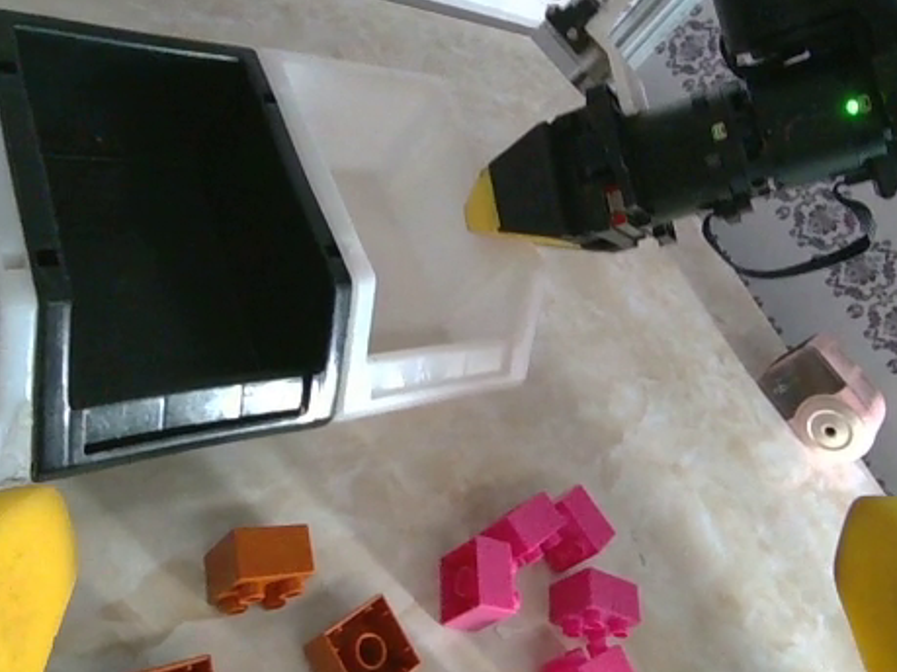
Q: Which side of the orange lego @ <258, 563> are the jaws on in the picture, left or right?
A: right
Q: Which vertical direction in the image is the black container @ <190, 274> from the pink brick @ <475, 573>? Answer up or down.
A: up
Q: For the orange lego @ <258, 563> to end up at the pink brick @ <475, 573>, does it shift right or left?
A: right
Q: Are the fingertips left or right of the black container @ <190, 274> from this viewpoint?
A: right
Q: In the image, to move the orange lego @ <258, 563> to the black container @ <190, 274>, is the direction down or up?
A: up
